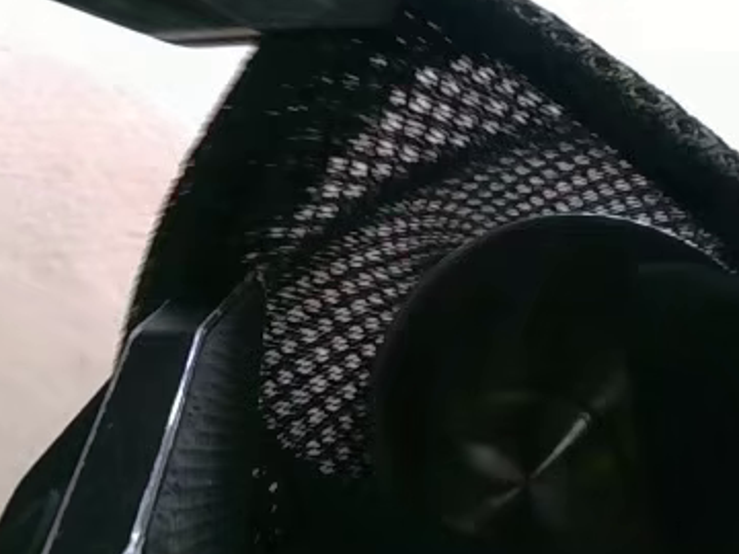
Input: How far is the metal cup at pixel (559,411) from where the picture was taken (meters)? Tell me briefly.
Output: Estimated at 0.114 m.
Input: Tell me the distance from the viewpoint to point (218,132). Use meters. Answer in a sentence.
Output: I'd say 0.105 m.
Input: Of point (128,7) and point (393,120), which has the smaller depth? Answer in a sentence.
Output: Point (128,7) sits closer.
